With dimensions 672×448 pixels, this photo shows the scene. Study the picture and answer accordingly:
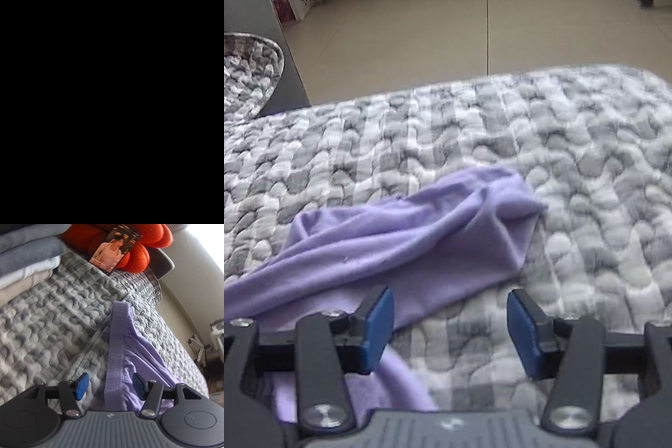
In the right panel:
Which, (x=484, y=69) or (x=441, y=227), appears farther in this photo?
(x=484, y=69)

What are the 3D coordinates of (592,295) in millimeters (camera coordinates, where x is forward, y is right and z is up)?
(170, 61, -31)

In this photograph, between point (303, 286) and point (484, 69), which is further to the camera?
point (484, 69)

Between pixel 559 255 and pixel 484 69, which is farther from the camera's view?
pixel 484 69

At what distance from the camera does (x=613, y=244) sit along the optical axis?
186 millimetres

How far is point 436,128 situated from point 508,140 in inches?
1.83

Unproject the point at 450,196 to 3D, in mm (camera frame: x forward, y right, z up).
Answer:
(206, 1, 14)

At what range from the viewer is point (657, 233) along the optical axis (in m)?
0.19

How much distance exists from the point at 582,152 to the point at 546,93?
0.07 metres

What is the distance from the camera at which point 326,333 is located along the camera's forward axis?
83 mm

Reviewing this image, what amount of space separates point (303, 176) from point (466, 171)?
10.6cm

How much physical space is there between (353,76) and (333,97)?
105mm

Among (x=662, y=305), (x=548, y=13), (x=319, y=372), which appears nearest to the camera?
(x=319, y=372)

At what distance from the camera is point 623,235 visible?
18.8 cm

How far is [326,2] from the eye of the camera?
1.61 metres

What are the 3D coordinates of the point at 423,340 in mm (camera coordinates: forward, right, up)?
(170, -10, -49)

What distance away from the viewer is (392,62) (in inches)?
44.49

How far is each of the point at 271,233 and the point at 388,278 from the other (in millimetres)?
88

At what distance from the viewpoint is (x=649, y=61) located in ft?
3.10

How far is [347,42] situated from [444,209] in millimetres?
1284

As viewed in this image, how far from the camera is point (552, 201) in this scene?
8.14 inches

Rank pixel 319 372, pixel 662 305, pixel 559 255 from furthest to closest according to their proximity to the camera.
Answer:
1. pixel 559 255
2. pixel 662 305
3. pixel 319 372

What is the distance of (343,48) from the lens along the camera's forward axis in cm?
125.9
